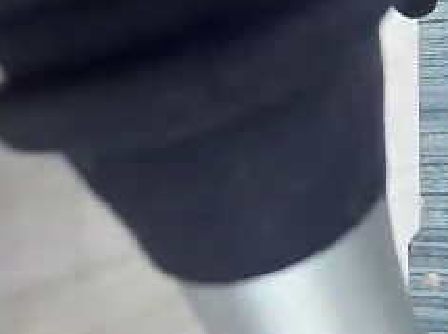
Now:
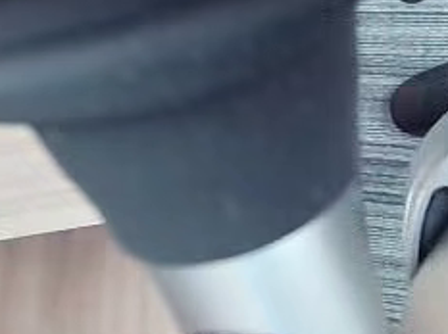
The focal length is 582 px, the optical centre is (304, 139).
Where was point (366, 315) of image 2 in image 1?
on the gripper
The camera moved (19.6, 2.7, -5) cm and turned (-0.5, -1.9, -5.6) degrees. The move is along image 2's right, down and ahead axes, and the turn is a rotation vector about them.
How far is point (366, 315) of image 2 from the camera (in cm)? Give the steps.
In image 1: it moves with the camera, so can't triangulate
Estimated depth ≈ 6.9 cm
